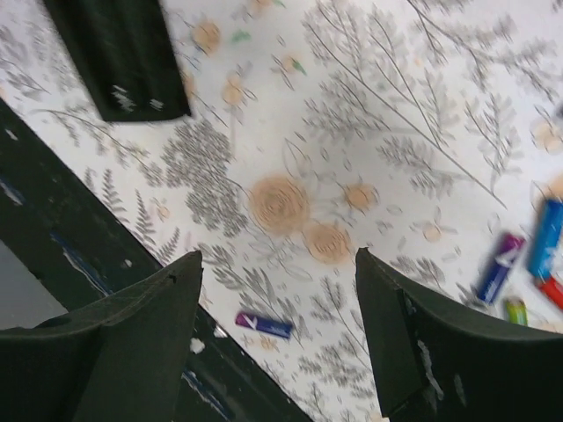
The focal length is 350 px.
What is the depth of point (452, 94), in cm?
18.5
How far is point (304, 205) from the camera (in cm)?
22.7
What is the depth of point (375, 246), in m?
0.220
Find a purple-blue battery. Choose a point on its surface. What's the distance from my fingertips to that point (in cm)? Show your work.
Where the fingertips would meet: at (278, 259), depth ≈ 14.9 cm
Purple-blue battery: at (511, 243), depth ≈ 19.2 cm
Ahead = object depth - fingertip depth = 19.2 - 14.9 = 4.3 cm
Right of the fingertips ≈ 13.0 cm
Down from the fingertips ≈ -0.3 cm
Total distance = √(ahead² + right² + down²) = √(4.3² + 13.0² + (-0.3)²) = 13.7 cm
